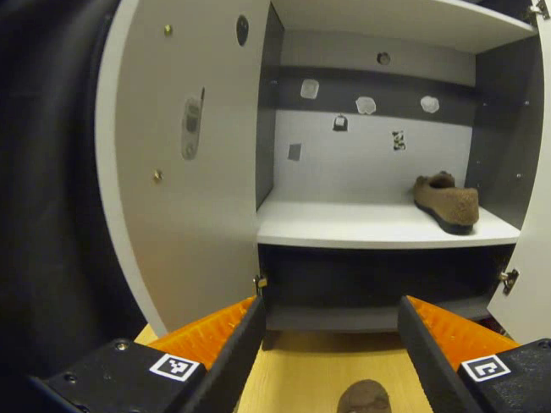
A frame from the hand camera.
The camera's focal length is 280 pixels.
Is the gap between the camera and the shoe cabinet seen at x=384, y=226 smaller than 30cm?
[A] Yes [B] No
B
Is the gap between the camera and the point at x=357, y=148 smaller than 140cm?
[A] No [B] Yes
B
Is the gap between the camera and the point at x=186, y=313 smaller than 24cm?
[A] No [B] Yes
B
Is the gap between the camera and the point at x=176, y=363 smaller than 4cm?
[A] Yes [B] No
B
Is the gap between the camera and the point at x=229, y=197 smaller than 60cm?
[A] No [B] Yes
B
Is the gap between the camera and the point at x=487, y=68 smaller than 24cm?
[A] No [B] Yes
A
